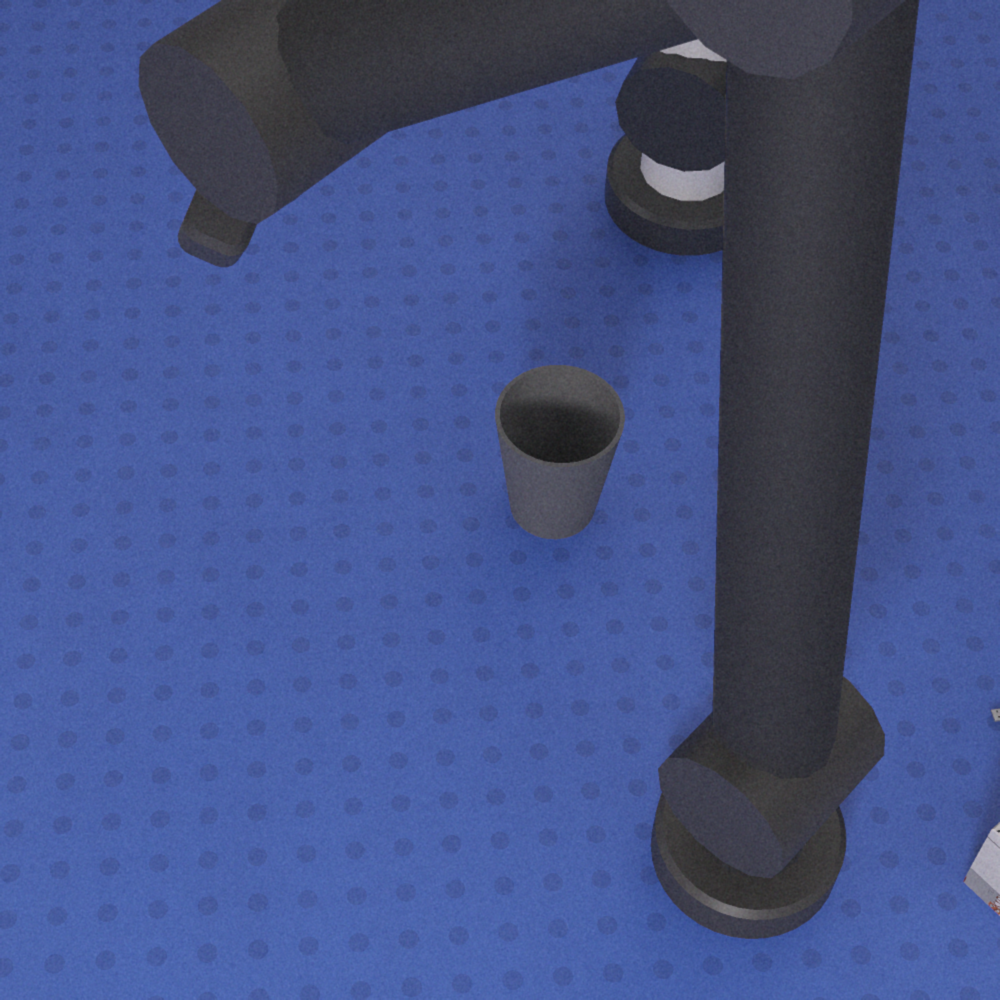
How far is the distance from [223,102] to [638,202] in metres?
0.638

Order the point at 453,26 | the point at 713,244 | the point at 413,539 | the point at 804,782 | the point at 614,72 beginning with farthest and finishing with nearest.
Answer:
the point at 614,72 → the point at 713,244 → the point at 413,539 → the point at 804,782 → the point at 453,26

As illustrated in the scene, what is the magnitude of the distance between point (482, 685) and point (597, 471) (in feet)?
0.485

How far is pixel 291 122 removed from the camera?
71.7cm

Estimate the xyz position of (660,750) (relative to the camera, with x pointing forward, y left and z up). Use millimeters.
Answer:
(1100, -96, -149)

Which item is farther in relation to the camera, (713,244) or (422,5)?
(713,244)

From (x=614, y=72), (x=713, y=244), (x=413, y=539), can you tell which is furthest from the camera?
(x=614, y=72)

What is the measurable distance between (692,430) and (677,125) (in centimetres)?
20.6

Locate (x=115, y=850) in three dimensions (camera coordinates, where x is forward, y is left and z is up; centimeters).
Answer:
(105.4, 21.9, -20.0)

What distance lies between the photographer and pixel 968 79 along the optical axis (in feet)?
4.762

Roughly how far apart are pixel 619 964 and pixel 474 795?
13.0 cm

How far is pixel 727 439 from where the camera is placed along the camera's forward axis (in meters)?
0.766

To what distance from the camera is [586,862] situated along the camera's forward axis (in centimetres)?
105.7

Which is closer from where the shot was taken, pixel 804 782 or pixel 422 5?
pixel 422 5

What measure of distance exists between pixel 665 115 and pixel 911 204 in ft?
0.772

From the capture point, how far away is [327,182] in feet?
4.489

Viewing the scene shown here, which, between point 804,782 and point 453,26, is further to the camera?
point 804,782

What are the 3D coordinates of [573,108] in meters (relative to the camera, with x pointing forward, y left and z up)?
(1.421, -0.057, 0.301)

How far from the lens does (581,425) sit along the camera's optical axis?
1.178 metres

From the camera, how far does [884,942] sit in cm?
103.3

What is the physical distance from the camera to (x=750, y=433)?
74.6cm

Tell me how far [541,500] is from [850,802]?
25.9 cm

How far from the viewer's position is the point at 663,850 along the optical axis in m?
1.027
